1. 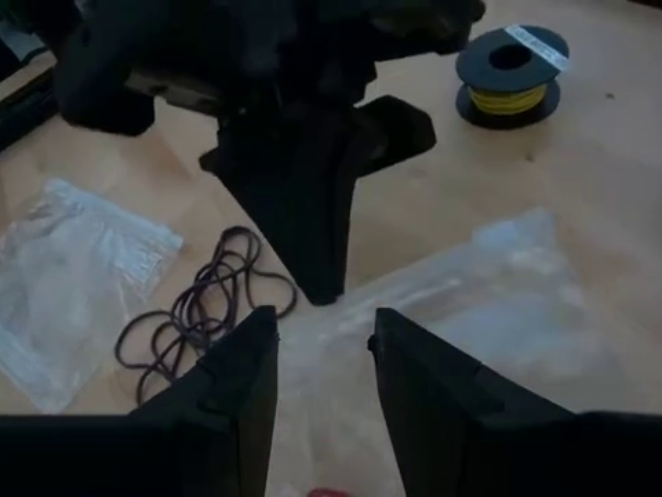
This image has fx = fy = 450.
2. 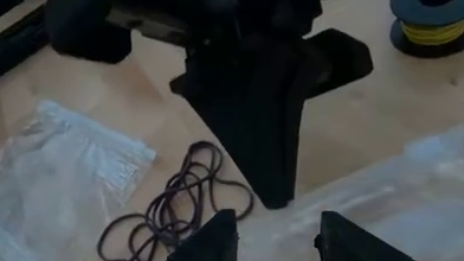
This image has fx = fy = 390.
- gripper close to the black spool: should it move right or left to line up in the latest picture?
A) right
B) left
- A
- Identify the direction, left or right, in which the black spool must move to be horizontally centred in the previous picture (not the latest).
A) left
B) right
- A
